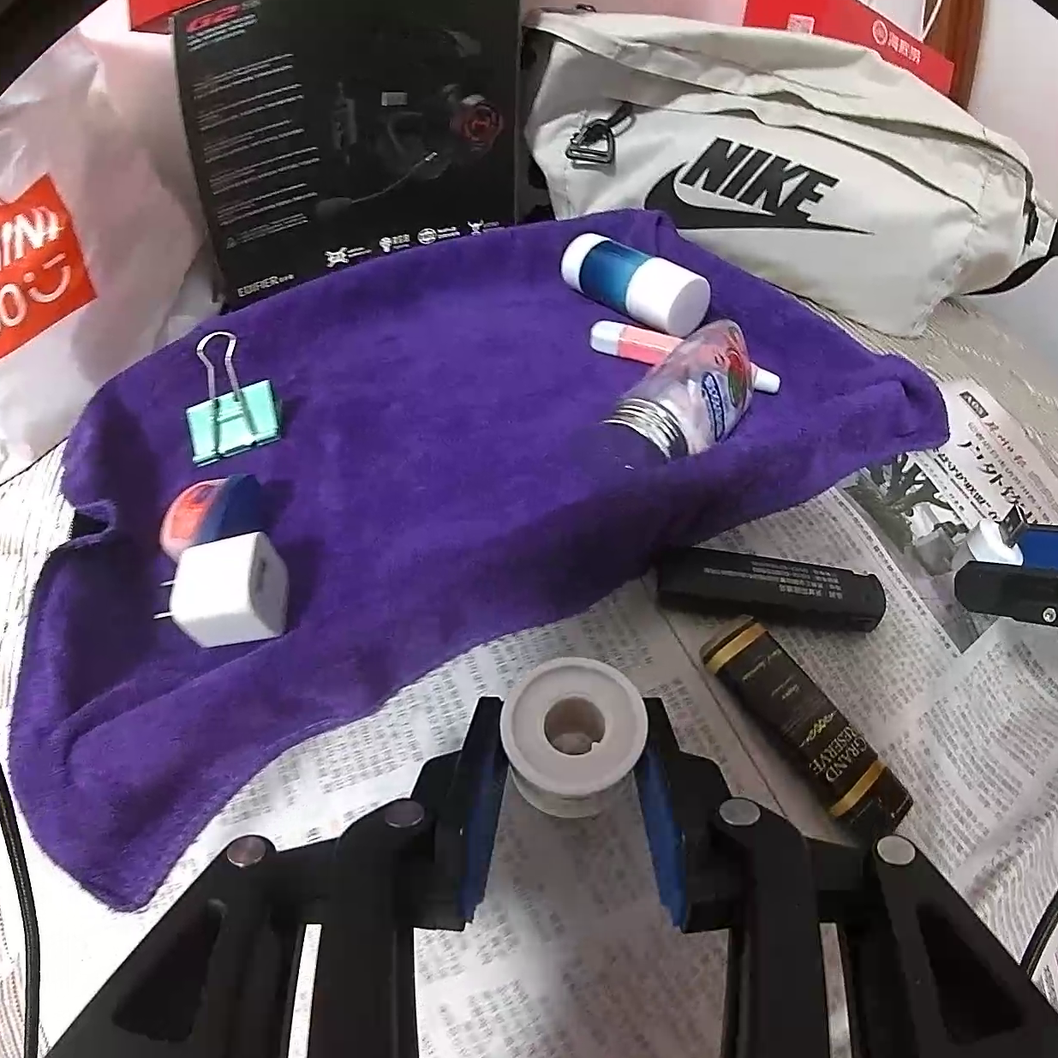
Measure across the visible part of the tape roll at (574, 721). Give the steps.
Real size: about 2.7 cm
Edge pixels: (508, 697), (630, 770)
Size in the image = sqrt((630 - 508)^2 + (770 - 697)^2) = 142 px
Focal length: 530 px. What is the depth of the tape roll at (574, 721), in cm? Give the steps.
Depth = focal length * real size / size in the image = 530 * 2.7 / 142 = 10.1 cm
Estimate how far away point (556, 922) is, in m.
0.111
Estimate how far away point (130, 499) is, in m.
0.160
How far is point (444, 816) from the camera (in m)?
0.079
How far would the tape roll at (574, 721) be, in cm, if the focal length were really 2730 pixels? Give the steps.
Depth = focal length * real size / size in the image = 2730 * 2.7 / 142 = 51.9 cm
